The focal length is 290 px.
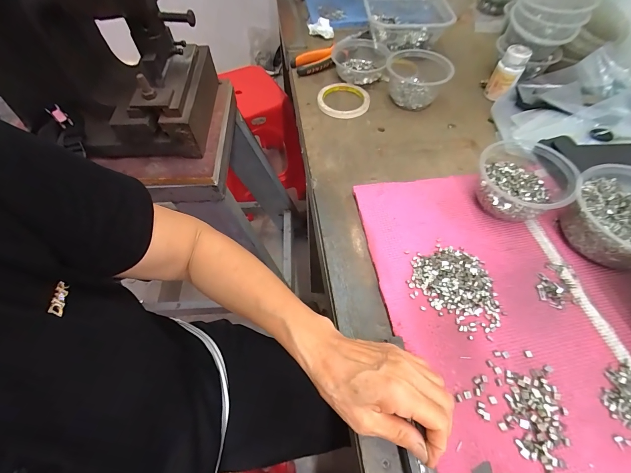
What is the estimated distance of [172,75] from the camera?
50.8 centimetres

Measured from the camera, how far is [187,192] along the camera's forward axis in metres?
0.53

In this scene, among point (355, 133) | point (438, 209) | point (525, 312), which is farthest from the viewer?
point (355, 133)

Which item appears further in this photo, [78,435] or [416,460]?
[416,460]

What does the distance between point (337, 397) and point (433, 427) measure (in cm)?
7.7

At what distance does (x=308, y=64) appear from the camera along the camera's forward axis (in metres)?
0.58

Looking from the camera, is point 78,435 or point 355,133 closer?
point 78,435

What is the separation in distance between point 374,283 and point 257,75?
0.92 metres

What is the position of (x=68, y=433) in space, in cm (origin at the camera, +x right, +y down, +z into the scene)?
(-16.1, 12.8, 19.0)

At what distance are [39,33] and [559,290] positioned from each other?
751 mm

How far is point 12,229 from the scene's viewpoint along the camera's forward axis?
0.17 metres

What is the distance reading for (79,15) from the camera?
14.74 inches

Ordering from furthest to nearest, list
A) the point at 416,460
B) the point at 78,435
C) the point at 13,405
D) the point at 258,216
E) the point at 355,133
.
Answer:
the point at 258,216 → the point at 355,133 → the point at 416,460 → the point at 78,435 → the point at 13,405

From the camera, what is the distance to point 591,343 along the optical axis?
12.56 inches

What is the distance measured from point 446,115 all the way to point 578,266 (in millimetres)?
321

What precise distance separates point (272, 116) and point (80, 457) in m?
0.99

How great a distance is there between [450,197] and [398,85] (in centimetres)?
27.2

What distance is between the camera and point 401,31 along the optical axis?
59.3 cm

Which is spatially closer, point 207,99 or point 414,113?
point 414,113

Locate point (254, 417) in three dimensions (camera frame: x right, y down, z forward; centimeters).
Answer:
(-8.5, 25.2, 40.6)

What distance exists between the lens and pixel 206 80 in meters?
0.65

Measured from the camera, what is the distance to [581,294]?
34.8 centimetres

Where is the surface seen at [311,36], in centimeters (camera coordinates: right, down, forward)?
(-0.9, -46.2, 67.4)
